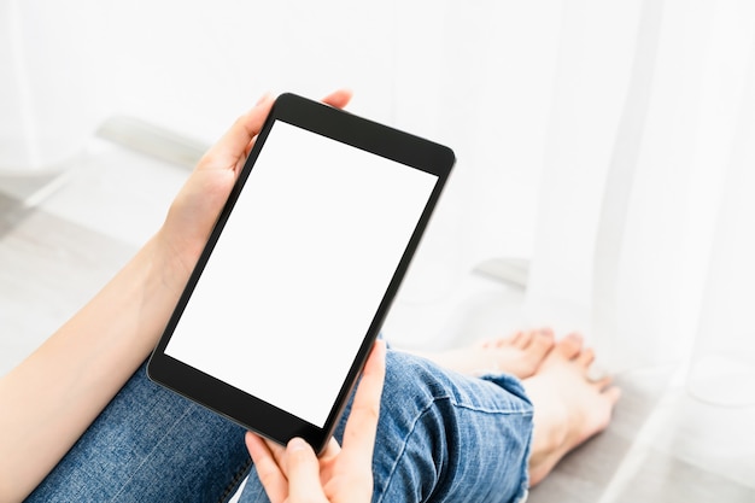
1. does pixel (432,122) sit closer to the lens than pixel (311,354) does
nope
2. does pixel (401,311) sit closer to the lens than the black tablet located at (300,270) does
nope
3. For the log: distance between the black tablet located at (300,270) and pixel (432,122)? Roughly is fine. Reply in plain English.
~0.29 m
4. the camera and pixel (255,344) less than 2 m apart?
yep
